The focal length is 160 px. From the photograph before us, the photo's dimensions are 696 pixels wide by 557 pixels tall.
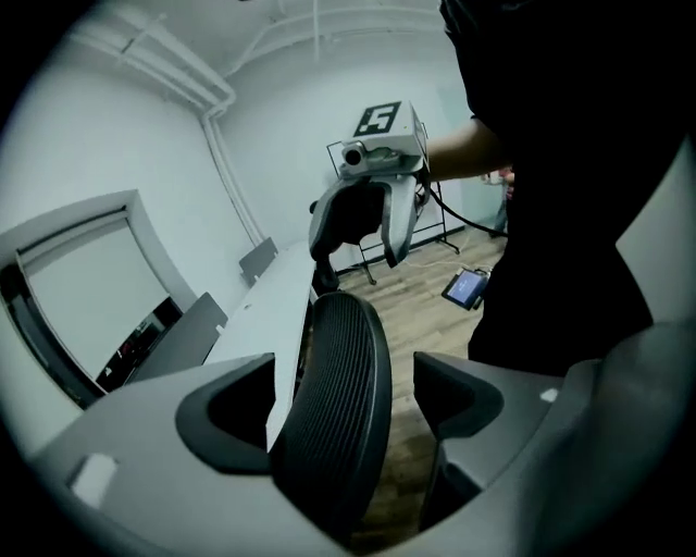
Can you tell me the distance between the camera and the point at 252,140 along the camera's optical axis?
1548mm

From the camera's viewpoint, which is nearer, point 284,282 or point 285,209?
point 284,282

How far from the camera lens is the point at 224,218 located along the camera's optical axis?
53.93 inches

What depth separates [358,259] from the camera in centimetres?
247.9

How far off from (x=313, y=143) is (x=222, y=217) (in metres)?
1.40

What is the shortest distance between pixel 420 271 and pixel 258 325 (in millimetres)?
1961

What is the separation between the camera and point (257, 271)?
4.847 feet

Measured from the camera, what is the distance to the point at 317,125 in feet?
5.29

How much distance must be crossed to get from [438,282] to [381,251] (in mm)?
980

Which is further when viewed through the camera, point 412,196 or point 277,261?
point 277,261

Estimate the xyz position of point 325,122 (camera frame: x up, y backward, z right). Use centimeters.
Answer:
(191.1, -161.0, -27.0)

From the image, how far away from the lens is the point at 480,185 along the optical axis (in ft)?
6.99

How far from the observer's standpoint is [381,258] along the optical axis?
251.6cm

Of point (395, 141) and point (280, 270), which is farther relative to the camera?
point (280, 270)

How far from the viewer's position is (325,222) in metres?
0.16

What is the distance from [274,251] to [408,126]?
2102 mm

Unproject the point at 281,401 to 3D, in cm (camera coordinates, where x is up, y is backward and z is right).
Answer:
(-40.4, -42.2, -20.9)
